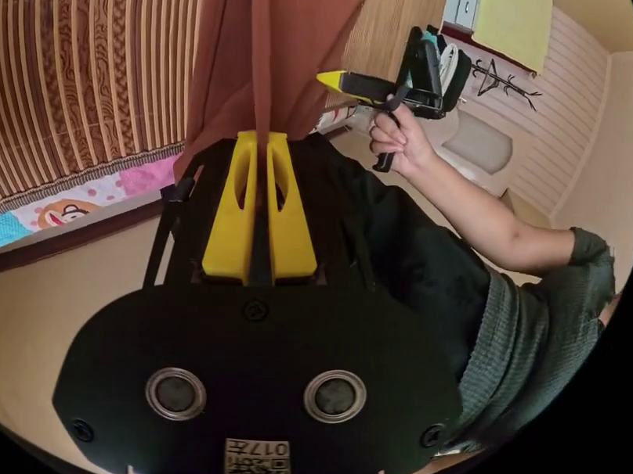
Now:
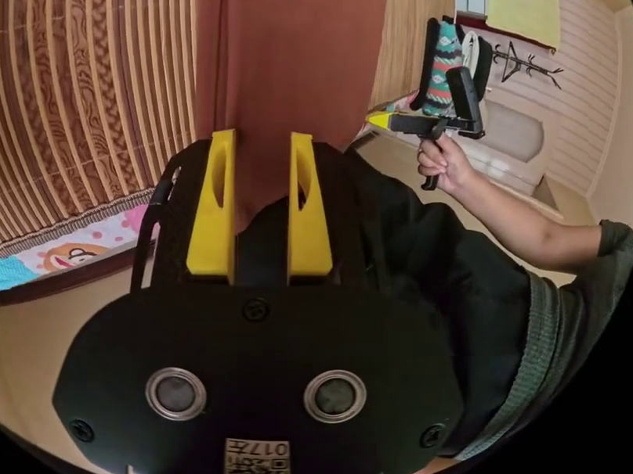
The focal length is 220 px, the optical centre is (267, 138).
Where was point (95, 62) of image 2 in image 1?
[112, 38]
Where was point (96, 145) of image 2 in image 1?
[104, 110]
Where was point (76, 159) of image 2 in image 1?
[84, 122]
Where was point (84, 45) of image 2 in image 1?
[104, 21]
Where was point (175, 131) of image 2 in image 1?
[172, 105]
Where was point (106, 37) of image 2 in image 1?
[124, 17]
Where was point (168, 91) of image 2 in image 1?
[171, 69]
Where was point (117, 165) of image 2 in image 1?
[119, 130]
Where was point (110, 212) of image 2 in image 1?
[106, 171]
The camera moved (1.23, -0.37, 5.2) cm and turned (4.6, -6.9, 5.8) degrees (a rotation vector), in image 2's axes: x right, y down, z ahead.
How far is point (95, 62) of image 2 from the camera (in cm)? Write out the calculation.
In image 1: (112, 38)
Lens distortion: too large to triangulate
Depth: about 17.2 cm
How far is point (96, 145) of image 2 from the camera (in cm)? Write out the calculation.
In image 1: (104, 110)
Lens distortion: too large to triangulate
Depth: about 19.7 cm
